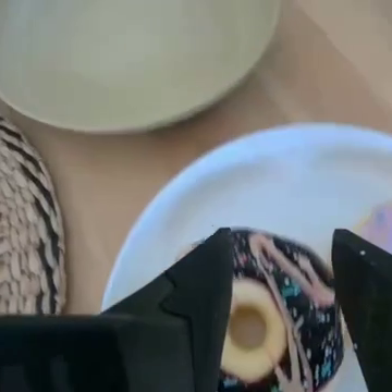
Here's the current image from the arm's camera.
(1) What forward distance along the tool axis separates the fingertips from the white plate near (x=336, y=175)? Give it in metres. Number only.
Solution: 0.088
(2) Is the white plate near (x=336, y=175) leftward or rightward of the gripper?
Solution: right
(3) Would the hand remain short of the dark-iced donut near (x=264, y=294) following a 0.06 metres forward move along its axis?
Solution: no
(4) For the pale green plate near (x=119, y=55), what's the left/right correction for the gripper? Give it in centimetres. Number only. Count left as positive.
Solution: 9.9
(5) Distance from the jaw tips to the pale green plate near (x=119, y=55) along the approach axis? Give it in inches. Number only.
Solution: 6.6
